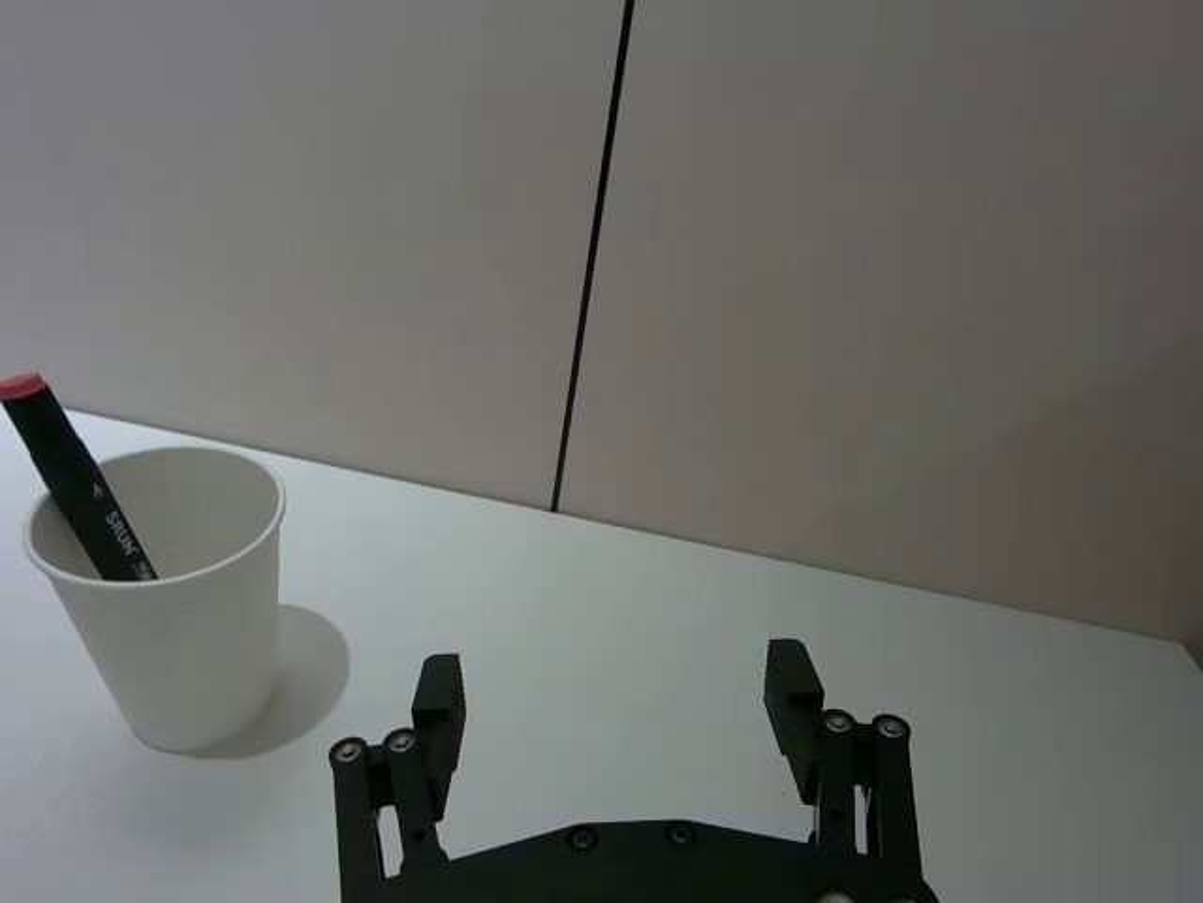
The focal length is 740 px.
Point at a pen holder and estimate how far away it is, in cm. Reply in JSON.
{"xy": [181, 644], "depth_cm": 27.9}
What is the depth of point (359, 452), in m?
0.502
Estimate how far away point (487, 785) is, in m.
0.338
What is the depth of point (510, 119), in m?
0.372
